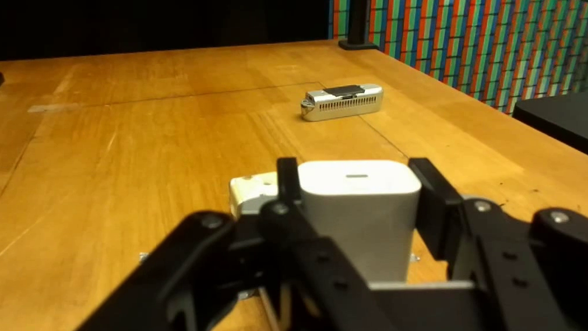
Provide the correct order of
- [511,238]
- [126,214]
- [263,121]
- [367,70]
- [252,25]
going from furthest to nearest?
[252,25]
[367,70]
[263,121]
[126,214]
[511,238]

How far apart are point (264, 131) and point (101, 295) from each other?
220 millimetres

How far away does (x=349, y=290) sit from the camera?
0.273ft

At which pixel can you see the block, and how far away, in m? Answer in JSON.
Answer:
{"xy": [252, 189], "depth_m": 0.257}

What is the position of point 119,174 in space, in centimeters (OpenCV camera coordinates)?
(-13.5, 0.7, 32.9)

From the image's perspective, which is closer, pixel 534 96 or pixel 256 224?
pixel 256 224

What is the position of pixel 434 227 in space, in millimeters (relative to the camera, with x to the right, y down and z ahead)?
(46, 21, 142)

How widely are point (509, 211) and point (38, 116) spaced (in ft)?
1.430

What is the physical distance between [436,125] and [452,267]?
1.002ft

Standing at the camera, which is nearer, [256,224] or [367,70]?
[256,224]

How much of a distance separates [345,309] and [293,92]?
438 millimetres

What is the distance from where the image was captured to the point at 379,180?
15.3cm

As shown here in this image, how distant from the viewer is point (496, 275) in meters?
0.088

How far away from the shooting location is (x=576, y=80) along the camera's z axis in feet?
3.805

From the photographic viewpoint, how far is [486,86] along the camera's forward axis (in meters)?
1.073

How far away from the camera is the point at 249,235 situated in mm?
120

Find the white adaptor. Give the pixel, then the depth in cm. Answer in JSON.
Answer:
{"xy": [359, 227], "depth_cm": 15.2}

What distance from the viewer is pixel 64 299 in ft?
0.708

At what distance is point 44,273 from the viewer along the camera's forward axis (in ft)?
0.763
